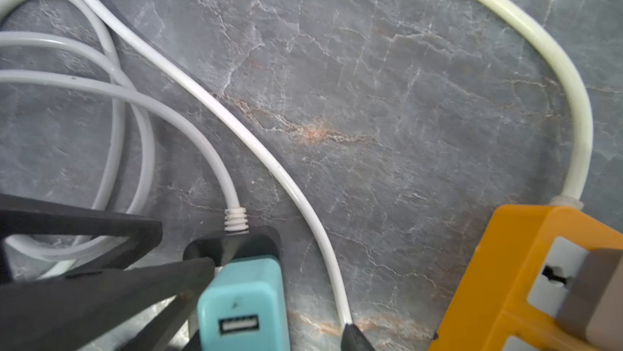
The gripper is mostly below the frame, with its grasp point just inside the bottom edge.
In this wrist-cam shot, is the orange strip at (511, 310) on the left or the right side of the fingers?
right
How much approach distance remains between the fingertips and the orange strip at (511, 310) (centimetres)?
roughly 2.0 cm
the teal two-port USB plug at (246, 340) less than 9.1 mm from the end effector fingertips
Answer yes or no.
no
